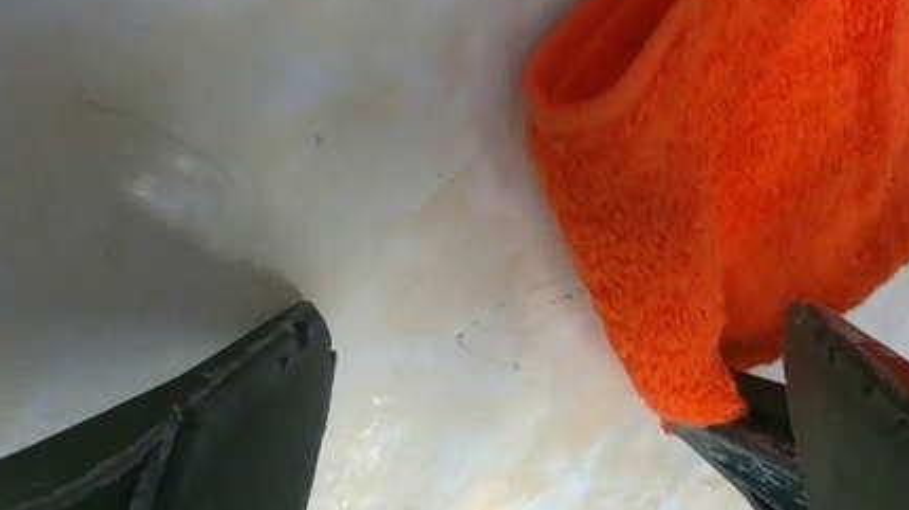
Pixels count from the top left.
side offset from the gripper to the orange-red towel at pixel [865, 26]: right 0.068 meters
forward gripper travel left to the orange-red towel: 0.077 meters
